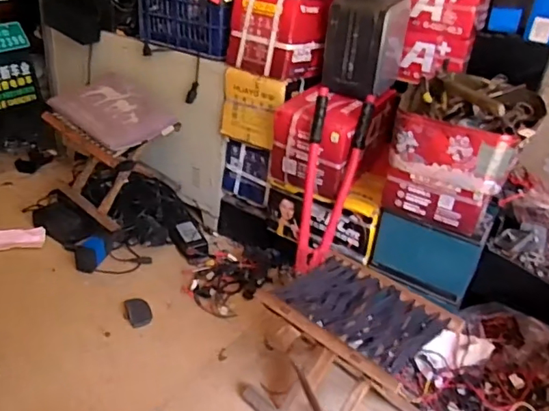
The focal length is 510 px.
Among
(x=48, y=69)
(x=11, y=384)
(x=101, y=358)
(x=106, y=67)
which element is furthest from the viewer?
(x=48, y=69)

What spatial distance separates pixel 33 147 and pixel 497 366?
1.912m

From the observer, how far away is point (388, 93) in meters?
1.398

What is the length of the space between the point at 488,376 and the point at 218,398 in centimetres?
62.2

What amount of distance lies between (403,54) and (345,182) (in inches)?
16.27

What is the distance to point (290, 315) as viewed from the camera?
0.936 m

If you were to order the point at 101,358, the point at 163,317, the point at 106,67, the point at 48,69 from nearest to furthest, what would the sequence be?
the point at 101,358 → the point at 163,317 → the point at 106,67 → the point at 48,69

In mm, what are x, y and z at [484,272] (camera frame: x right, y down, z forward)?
(527, 167, 1340)

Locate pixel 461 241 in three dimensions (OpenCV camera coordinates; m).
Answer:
(0.413, 0.079, 1.174)

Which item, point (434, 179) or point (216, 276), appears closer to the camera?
point (434, 179)

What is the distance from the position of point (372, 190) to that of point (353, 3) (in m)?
0.468

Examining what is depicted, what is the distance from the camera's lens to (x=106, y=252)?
1473 millimetres

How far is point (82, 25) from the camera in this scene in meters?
1.669

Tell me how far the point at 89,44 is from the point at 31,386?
1129 millimetres

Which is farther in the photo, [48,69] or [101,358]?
[48,69]

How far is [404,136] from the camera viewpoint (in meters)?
1.080

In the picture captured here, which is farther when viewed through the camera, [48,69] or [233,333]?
[48,69]

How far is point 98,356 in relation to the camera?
116.9cm

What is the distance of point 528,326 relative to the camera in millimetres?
1218

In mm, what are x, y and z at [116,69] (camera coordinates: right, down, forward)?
(-522, -451, 1634)

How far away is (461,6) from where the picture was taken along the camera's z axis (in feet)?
4.256

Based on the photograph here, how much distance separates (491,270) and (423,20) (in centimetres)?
66.5

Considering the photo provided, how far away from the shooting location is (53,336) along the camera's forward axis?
119.3 cm
